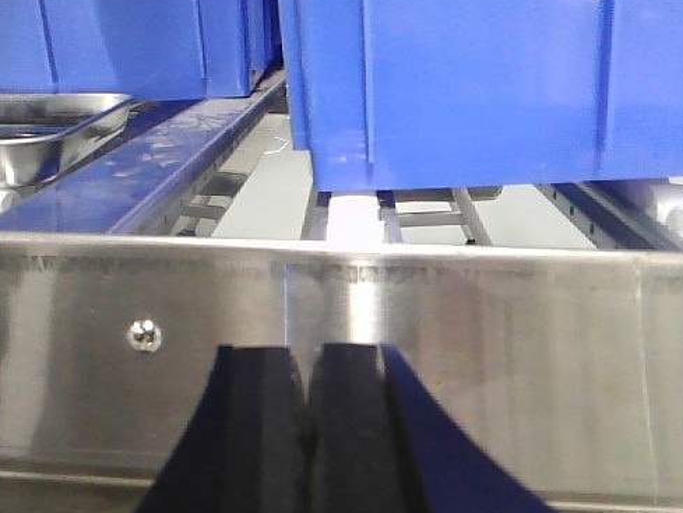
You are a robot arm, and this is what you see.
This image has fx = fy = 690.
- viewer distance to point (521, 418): 20.2 cm
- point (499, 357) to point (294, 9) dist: 17.8 cm
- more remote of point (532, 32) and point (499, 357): point (532, 32)
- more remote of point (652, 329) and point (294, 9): point (294, 9)
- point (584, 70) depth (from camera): 29.7 cm
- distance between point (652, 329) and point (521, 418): 4.4 cm
